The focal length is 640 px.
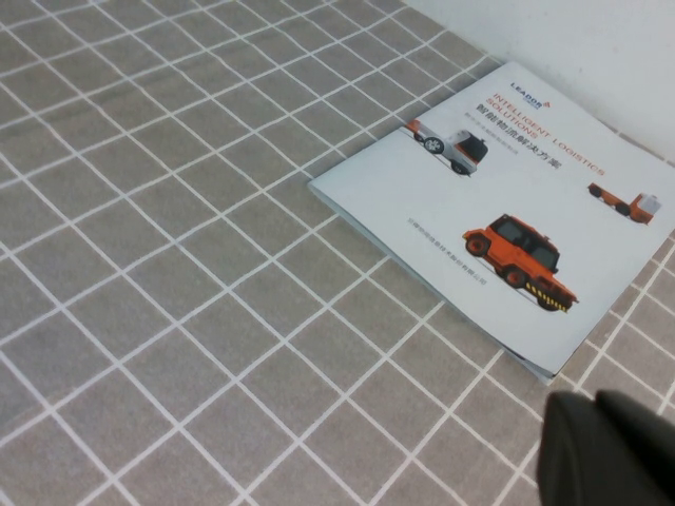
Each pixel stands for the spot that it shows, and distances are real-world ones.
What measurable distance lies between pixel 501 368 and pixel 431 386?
5.2 centimetres

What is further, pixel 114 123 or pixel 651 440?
pixel 114 123

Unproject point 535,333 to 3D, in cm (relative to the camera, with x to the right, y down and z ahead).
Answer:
(13.3, 4.5, 42.8)

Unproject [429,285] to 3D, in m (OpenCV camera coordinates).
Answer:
(0.064, 0.012, 0.434)

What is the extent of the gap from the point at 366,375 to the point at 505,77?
37.1 centimetres

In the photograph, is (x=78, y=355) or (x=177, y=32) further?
(x=177, y=32)

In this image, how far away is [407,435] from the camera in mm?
363

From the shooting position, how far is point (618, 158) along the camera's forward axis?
1.907ft

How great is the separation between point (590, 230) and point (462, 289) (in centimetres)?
14.2

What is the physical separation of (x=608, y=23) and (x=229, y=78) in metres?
0.335

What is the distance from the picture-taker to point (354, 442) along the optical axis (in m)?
0.353

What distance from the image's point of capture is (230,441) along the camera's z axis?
0.336 meters

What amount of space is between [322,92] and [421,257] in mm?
183

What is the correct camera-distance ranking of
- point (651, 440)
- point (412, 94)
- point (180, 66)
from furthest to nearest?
point (412, 94) > point (180, 66) > point (651, 440)

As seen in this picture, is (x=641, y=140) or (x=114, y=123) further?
(x=641, y=140)

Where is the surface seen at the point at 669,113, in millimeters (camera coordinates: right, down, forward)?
(301, -139, 583)

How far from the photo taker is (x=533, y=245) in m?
0.483

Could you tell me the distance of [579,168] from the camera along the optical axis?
55.8 cm

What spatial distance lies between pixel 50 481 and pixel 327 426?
140 millimetres

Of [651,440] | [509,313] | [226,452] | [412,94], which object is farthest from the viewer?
[412,94]

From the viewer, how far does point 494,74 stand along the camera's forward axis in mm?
615

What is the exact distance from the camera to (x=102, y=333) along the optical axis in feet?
1.170

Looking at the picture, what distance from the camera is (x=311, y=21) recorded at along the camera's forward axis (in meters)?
0.598
